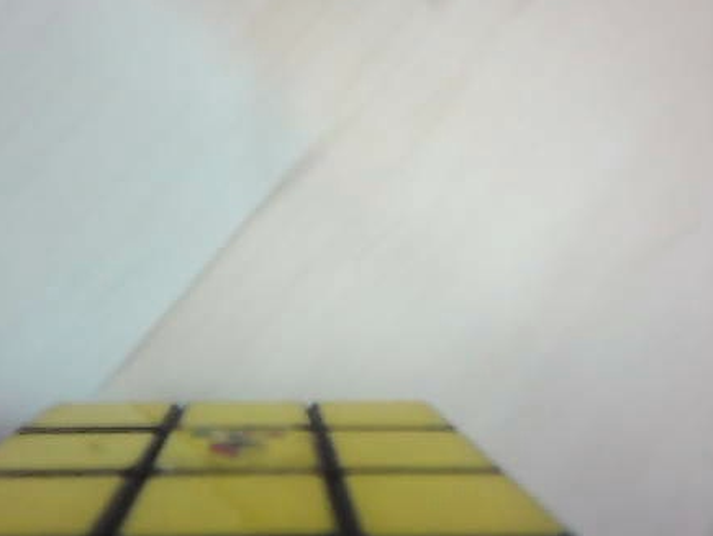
Prompt: How far does the point at <495, 190> lie from the point of view of this shot?
Response: About 0.171m.

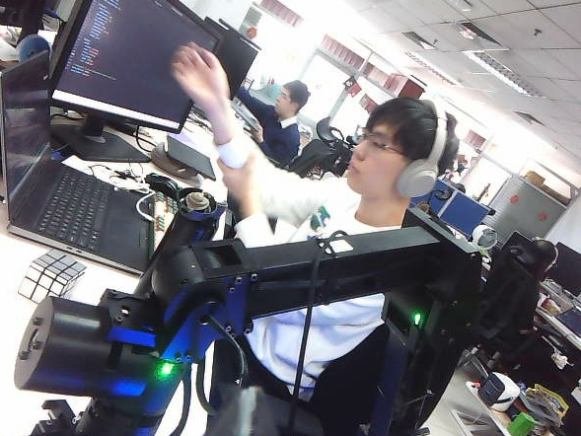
Prompt: How far does the point at <560, 31> lie from the point of view of this shot?
Response: About 3.659m.

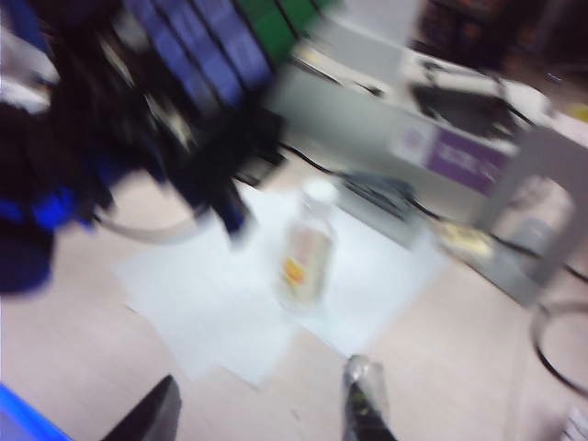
Prompt: How far does the point at <220, 295> lie from the point of view of this shot?
Response: About 0.588m.

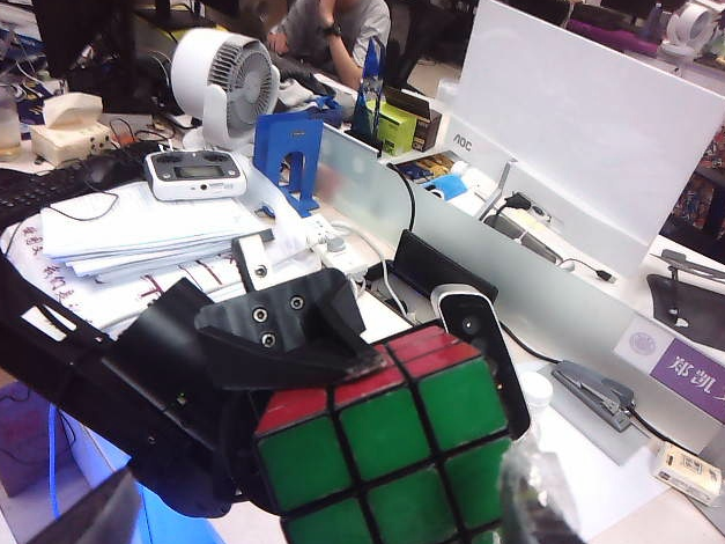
Prompt: How far does the point at <431, 280> lie from the point of view of this shot?
Response: About 0.999m.

